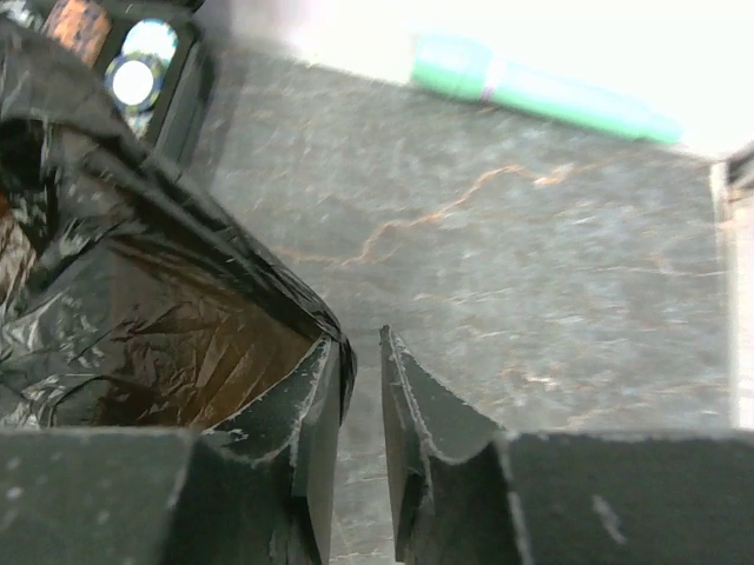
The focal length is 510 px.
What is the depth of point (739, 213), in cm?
43.0
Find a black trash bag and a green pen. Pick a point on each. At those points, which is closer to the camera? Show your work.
Black trash bag: pixel (83, 303), depth: about 10.0 cm
Green pen: pixel (461, 70), depth: about 41.1 cm
Compare the depths: 10.0 < 41.1
Closer: black trash bag
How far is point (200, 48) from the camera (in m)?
0.39
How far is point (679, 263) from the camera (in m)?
0.39
